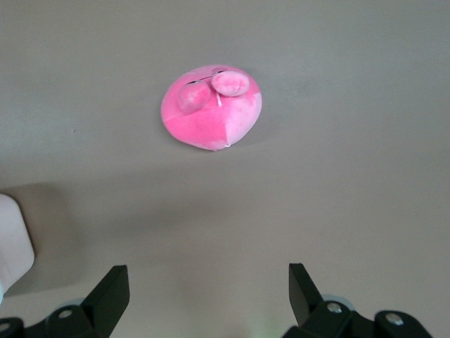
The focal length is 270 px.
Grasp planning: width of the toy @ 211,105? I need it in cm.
approx. 17 centimetres
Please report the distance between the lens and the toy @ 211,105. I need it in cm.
approx. 43 centimetres
